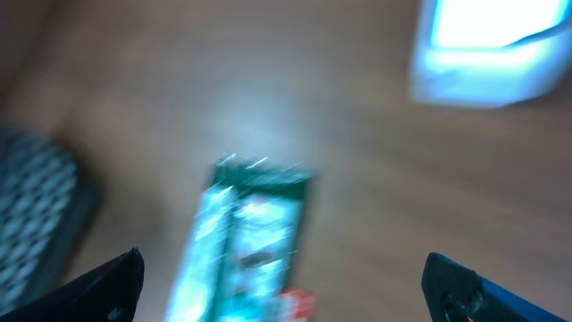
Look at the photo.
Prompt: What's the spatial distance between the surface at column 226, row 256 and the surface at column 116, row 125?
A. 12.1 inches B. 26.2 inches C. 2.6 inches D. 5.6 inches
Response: A. 12.1 inches

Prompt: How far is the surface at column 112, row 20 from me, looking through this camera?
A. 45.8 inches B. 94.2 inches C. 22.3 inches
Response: C. 22.3 inches

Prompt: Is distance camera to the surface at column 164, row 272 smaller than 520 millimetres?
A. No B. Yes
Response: B. Yes

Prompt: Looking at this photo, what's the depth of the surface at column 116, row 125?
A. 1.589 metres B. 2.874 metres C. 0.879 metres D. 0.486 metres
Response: D. 0.486 metres

